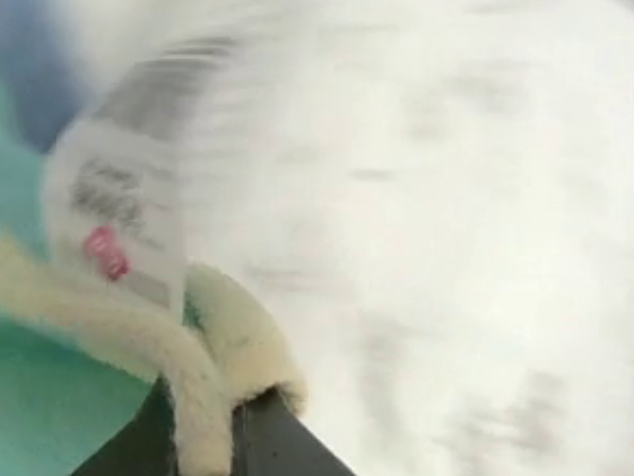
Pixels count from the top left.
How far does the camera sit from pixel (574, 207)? It's about 51.8 cm away.
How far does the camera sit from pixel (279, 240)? It's about 43.1 cm away.
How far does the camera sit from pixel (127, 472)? It's about 8.8 cm away.
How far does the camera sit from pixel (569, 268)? It's about 51.3 cm away.
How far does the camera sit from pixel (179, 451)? It's about 9.6 cm away.
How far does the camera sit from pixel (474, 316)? It's about 48.0 cm away.
